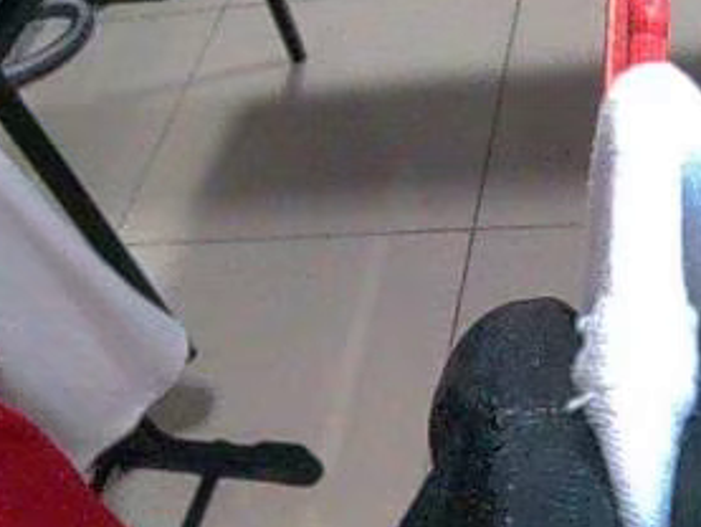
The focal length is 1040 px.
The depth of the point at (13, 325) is 93.8 centimetres.
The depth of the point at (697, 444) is 6.6 centimetres.
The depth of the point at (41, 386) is 98.7 centimetres.
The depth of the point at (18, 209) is 86.7 centimetres.
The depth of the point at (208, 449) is 118.3 centimetres.
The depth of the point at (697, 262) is 9.1 centimetres.
